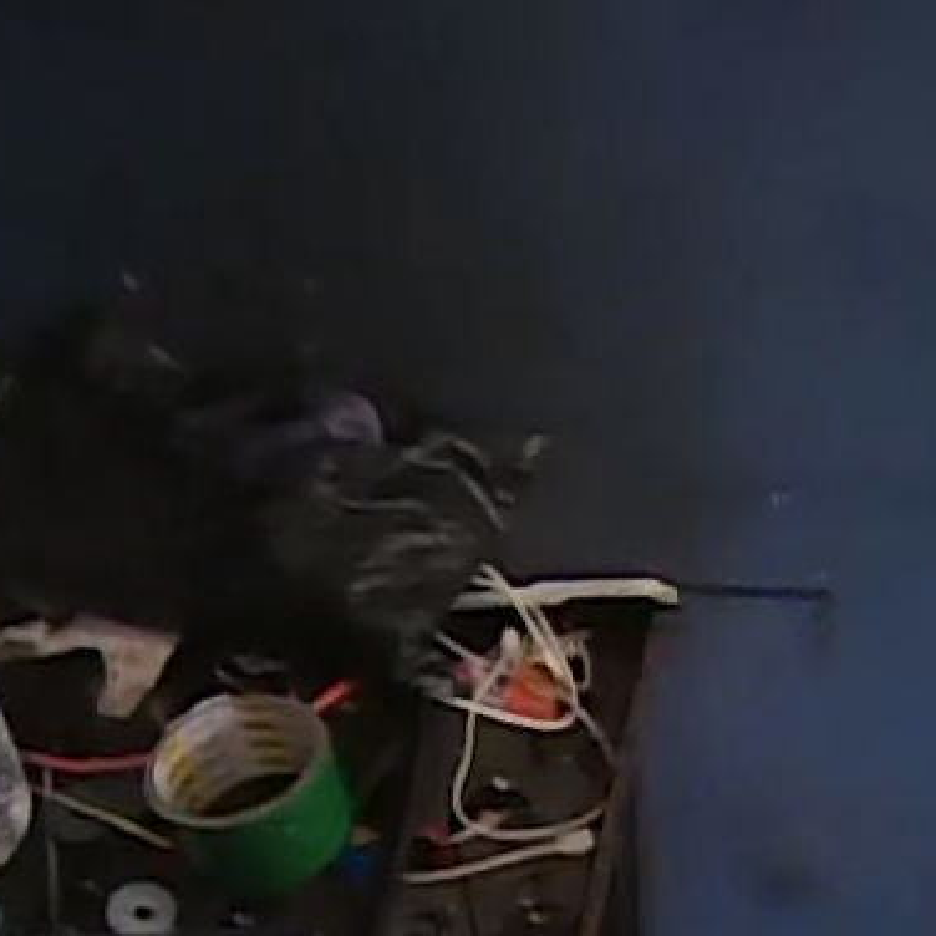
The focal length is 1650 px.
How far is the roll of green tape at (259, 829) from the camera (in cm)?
77.3
